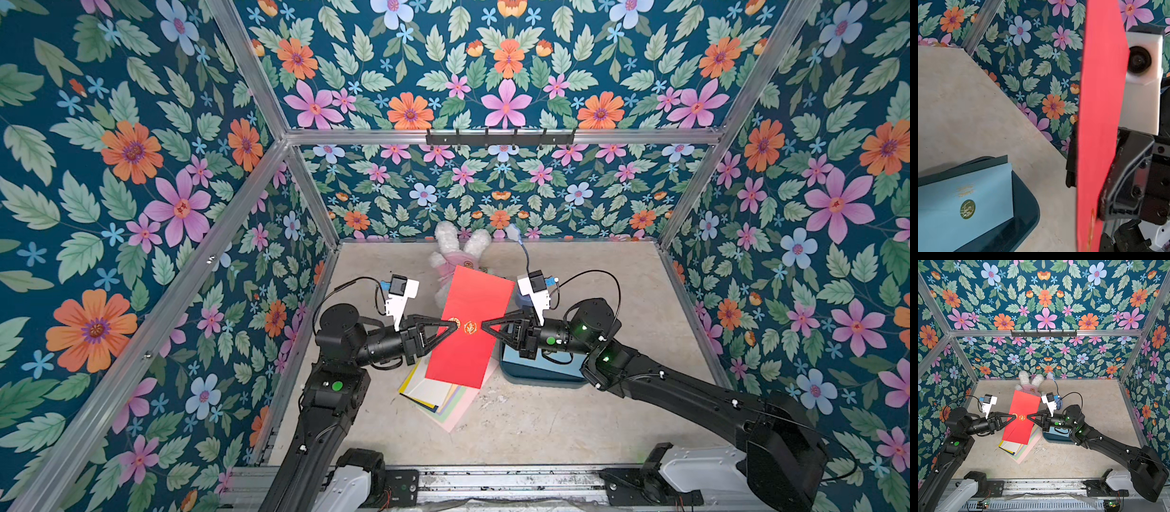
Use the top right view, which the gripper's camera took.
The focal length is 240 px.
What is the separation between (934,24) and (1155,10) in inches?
25.87

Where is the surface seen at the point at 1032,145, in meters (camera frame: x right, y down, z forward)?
(-0.030, 0.058, 0.779)

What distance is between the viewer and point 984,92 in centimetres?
82.5

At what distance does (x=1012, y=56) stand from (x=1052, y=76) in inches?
6.60

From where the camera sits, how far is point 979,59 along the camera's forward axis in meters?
0.988

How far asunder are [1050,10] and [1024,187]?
0.566 metres

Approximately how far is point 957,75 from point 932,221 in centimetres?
51.7

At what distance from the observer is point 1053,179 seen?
2.344 ft

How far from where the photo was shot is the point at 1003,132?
2.411ft

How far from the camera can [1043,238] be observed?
54.3 centimetres

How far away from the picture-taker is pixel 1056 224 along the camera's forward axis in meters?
0.592

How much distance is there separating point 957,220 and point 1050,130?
21.10 inches

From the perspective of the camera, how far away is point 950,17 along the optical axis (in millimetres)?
829

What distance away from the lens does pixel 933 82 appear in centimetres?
70.7

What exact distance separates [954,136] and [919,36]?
0.359m

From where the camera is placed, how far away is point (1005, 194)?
50.5cm

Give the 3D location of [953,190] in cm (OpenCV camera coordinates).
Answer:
(-13.6, 9.6, 40.6)

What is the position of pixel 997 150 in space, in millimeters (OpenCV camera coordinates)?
(-115, 61, 658)
